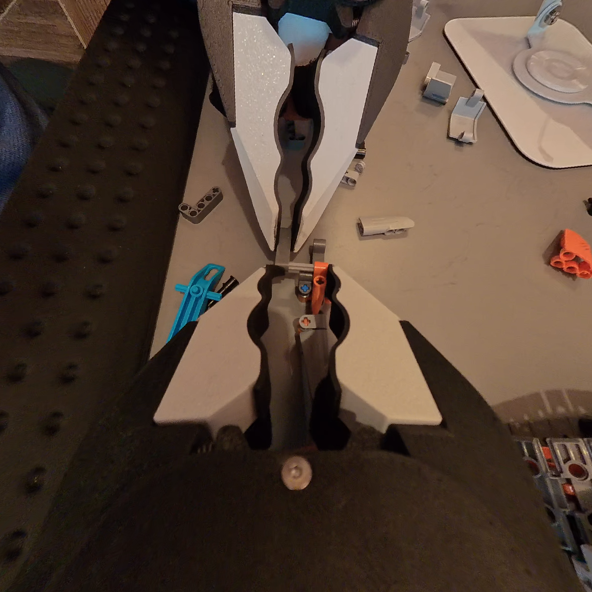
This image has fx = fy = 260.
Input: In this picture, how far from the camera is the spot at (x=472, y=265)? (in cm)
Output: 18.5 cm
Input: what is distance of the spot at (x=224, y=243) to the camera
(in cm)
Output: 18.2 cm
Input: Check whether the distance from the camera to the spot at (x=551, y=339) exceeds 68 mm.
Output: yep
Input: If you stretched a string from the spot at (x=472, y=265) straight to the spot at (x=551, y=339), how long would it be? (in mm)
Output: 67 mm
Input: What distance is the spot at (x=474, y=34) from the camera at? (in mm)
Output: 285 mm
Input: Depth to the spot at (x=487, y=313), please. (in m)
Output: 0.173 m
